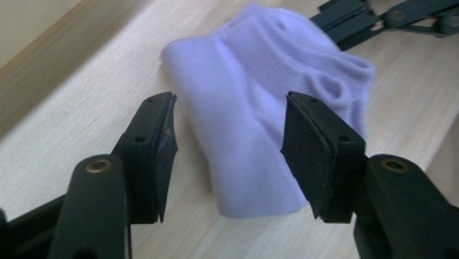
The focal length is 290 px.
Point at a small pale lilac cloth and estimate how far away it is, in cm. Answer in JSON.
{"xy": [234, 68], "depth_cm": 14.4}
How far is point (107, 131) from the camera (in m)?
0.145
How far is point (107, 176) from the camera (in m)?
0.065
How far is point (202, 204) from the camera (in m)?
0.150
